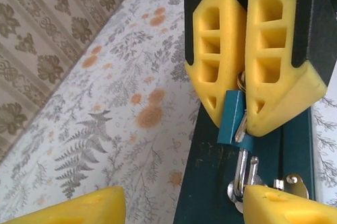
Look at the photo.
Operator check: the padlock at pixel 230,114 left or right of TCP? right
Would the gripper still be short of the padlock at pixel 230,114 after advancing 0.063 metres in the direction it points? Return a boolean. False
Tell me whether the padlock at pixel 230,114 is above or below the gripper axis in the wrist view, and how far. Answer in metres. up 0.017
